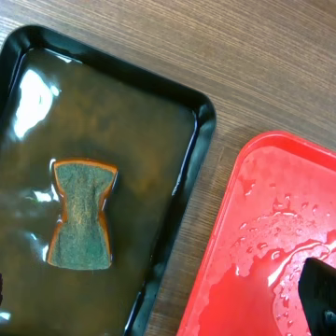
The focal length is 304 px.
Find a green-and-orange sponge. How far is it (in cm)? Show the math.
Pixel: (82, 215)
Endpoints: (79, 270), (85, 161)
Apparent size = √((85 − 79)² + (270 − 161)²) = 109 px
Real size ≈ 9.3 cm
Distance = focal length × real size / apparent size = 304 × 9.3 / 109 = 25.9 cm
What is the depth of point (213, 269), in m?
0.31
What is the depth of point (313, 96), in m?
0.33
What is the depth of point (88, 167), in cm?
25.6
